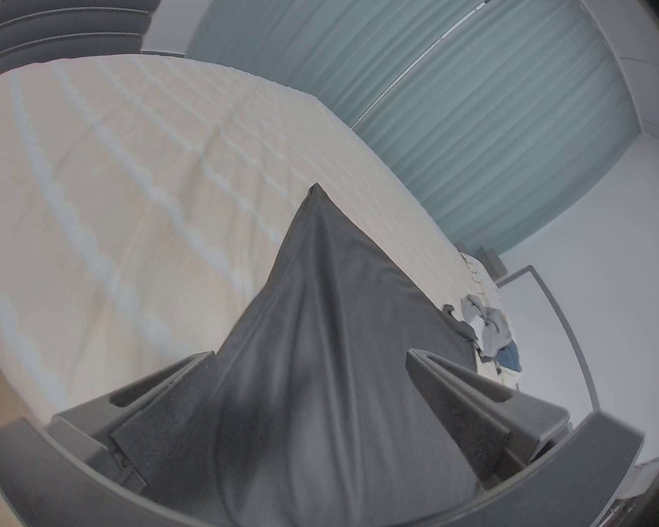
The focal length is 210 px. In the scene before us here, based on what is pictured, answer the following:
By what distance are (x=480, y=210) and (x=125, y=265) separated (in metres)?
1.971

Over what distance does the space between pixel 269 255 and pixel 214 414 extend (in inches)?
5.75

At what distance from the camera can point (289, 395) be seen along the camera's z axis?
139 mm

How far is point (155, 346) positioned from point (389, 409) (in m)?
0.232

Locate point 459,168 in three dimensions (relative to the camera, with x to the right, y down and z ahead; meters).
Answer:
(0.957, -0.674, 1.301)

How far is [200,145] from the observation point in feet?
0.677

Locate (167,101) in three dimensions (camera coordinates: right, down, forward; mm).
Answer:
(-236, -242, 199)

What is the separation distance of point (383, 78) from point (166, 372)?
1.659 metres

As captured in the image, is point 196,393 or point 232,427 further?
point 232,427

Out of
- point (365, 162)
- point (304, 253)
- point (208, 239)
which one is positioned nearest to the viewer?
point (208, 239)

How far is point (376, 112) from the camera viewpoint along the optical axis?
1.206m

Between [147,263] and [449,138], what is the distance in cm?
168.6

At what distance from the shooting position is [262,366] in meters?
0.138

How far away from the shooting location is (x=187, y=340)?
11.5 cm

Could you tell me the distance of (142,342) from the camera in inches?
3.69

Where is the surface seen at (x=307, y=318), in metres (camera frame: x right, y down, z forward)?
(-0.020, 0.051, 0.190)

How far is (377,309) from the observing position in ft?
0.910

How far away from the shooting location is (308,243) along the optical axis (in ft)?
0.795

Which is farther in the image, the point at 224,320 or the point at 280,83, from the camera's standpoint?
the point at 280,83

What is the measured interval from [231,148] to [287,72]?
1.504 metres

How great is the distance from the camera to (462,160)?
125.9cm

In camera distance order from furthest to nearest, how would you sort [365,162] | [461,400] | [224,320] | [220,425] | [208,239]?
[365,162] → [208,239] → [224,320] → [220,425] → [461,400]

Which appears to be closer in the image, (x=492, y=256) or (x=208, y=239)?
(x=208, y=239)
